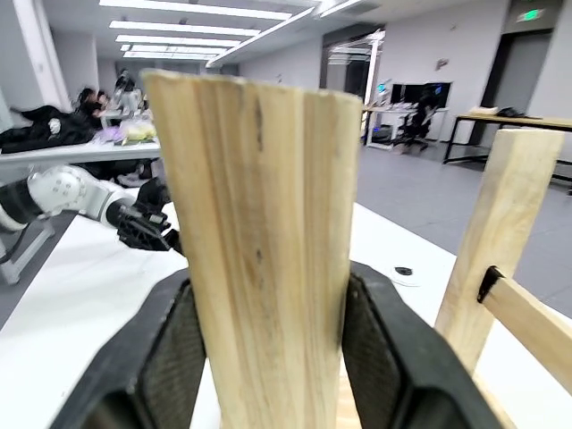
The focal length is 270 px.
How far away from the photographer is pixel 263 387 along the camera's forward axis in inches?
3.32

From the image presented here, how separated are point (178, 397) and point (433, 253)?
0.500m

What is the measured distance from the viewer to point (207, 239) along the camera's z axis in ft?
0.218

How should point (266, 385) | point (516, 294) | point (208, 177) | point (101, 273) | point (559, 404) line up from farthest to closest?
point (101, 273) > point (559, 404) > point (516, 294) > point (266, 385) > point (208, 177)

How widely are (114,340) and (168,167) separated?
0.132 feet

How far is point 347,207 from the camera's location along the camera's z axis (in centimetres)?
6.9

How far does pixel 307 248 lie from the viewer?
6.8cm

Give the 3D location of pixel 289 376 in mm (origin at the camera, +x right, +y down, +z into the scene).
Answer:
(3, 42, 84)

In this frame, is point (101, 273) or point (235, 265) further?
point (101, 273)

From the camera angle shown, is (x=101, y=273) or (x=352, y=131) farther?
(x=101, y=273)

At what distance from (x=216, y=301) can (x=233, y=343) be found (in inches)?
0.58

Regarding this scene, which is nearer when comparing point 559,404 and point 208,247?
point 208,247

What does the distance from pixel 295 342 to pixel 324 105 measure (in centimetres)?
6.2

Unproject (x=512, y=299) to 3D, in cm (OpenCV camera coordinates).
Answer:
(14.9, 3.9, 17.4)

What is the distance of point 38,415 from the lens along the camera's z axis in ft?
0.814

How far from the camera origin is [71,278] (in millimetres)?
423

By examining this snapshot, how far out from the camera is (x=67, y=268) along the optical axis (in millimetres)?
448

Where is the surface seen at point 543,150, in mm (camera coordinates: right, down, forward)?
(155, -52, 158)

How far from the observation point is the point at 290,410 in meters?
0.089

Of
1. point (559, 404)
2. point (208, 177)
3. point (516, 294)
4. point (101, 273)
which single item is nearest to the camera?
point (208, 177)

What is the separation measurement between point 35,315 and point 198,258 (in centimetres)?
43.8

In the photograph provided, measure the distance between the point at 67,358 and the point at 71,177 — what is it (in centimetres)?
25.8

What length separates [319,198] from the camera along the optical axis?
64 millimetres
